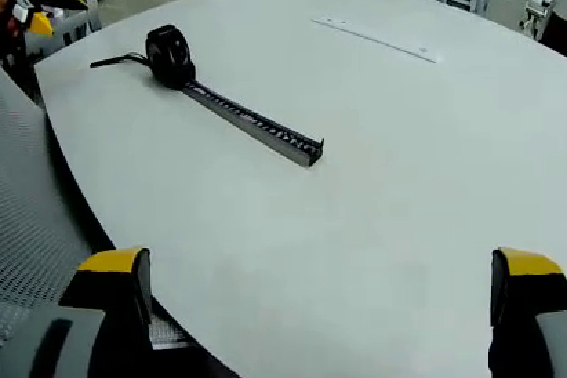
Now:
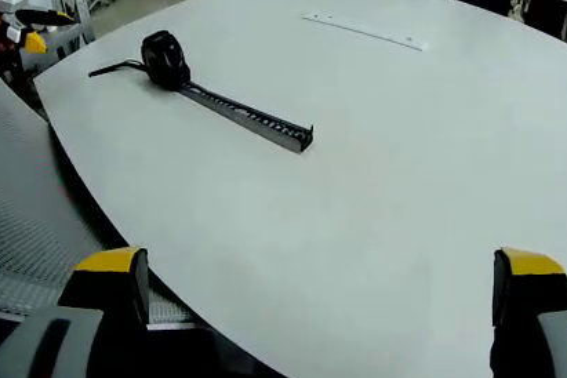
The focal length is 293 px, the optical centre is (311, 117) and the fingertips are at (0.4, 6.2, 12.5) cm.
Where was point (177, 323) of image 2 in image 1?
[169, 343]
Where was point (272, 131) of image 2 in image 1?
[279, 141]
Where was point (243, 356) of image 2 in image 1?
[233, 376]
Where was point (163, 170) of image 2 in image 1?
[161, 175]
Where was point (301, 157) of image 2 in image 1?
[308, 170]
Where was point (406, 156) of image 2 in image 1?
[416, 173]
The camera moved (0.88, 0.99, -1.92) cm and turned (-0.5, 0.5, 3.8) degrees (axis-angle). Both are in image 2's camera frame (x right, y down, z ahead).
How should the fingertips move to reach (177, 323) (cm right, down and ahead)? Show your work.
Match in image 1: (169, 343)
Lens distortion: too large to triangulate
Depth: about 17.6 cm
Right of the camera: about -10.9 cm
Down from the camera: about 16.8 cm
From the fingertips = (right, down, depth) - fingertips = (-10.9, 16.8, 17.6) - (0.4, 6.2, 12.5) = (-11.3, 10.6, 5.1) cm
Between the fingers? no
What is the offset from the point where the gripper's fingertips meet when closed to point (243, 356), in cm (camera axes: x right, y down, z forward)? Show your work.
Match in image 1: (233, 376)
Lens distortion: too large to triangulate
Depth: about 17.3 cm
Right of the camera: about -5.5 cm
Down from the camera: about 19.3 cm
From the fingertips = (right, down, depth) - fingertips = (-5.5, 19.3, 17.3) - (0.4, 6.2, 12.5) = (-5.9, 13.1, 4.8) cm
Between the fingers? no
